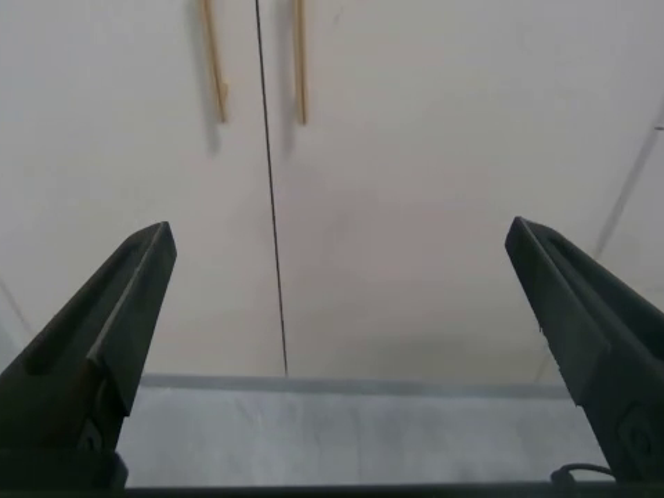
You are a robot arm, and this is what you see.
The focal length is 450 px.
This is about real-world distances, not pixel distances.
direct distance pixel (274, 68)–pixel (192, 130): 11.4 cm
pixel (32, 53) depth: 43.0 cm
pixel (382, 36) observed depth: 42.5 cm
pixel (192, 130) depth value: 48.4 cm
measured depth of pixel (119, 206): 54.6 cm
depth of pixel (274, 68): 44.3 cm
